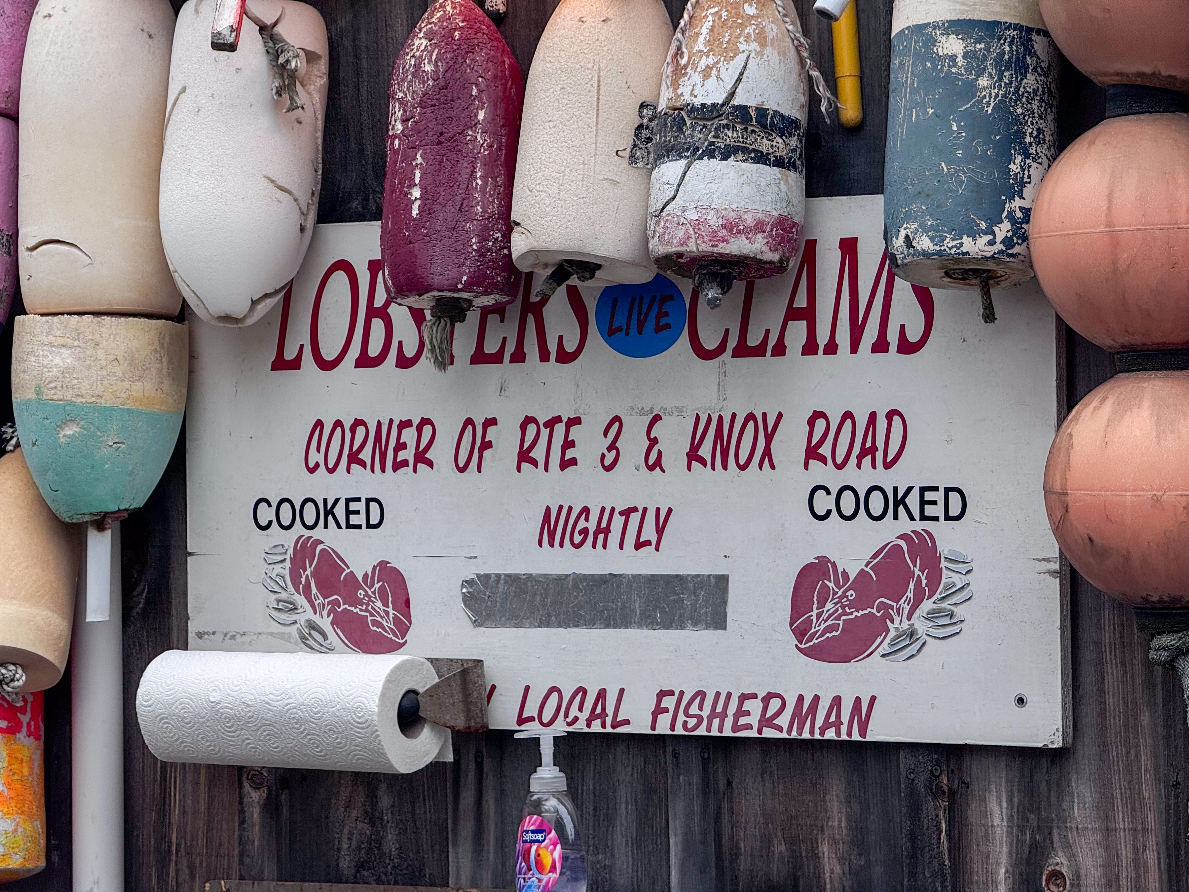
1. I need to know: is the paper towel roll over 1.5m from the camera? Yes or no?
yes
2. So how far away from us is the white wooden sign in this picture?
1.97m
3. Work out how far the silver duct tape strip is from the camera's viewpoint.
1.97m
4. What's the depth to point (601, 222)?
1.85m
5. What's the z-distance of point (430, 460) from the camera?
2.03m
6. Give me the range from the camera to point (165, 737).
1.99m
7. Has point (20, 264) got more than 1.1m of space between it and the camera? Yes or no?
yes
